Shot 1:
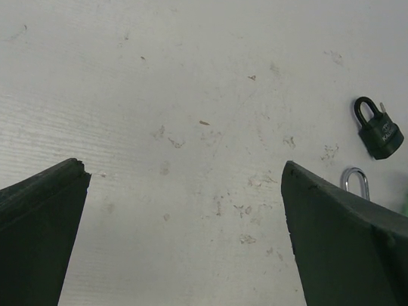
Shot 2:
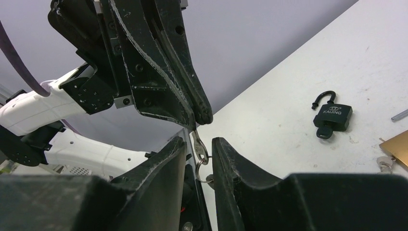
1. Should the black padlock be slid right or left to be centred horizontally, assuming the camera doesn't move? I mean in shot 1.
Left.
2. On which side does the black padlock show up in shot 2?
Right.
